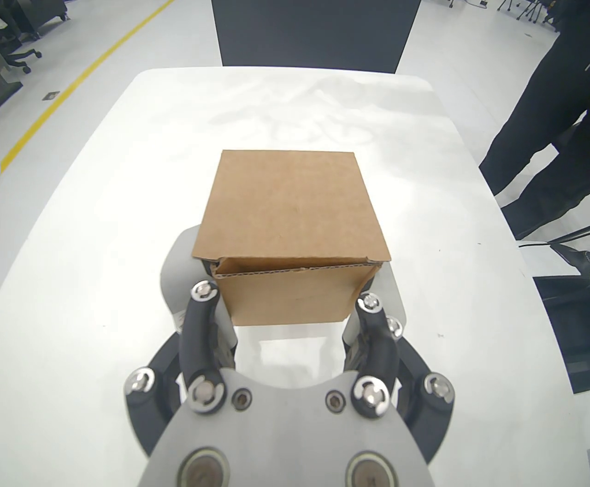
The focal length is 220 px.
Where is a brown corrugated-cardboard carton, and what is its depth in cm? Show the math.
Pixel: (292, 235)
Edges: (197, 237), (383, 237)
Size in pixels = 383 - 197 = 186 px
True size: about 8.4 cm
Distance from the camera = focal length * true size / size in pixels = 220 * 8.4 / 186 = 9.9 cm
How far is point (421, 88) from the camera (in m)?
0.409
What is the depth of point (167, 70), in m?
0.432
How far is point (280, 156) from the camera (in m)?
0.134
